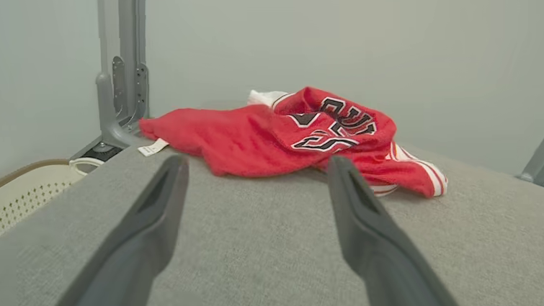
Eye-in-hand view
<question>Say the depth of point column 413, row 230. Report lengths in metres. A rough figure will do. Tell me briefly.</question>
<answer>It's roughly 0.32 m from the lens.</answer>
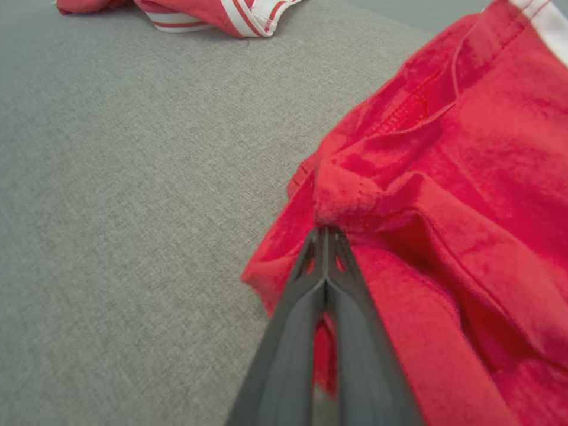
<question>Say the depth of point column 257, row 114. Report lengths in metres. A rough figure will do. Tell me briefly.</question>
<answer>It's roughly 0.18 m from the lens.</answer>
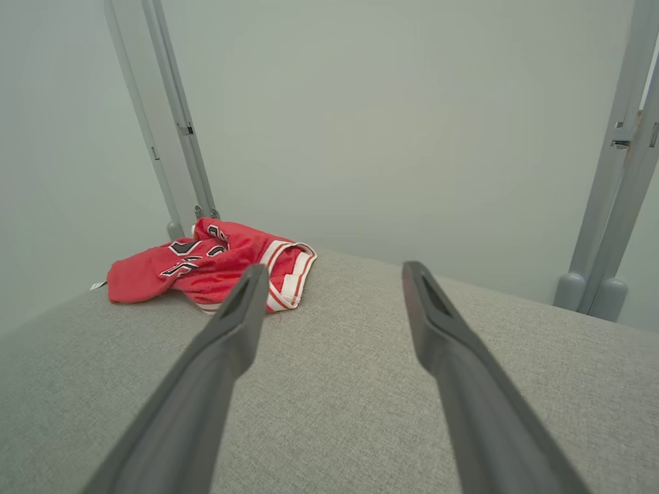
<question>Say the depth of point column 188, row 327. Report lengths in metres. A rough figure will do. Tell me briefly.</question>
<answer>It's roughly 0.34 m from the lens.</answer>
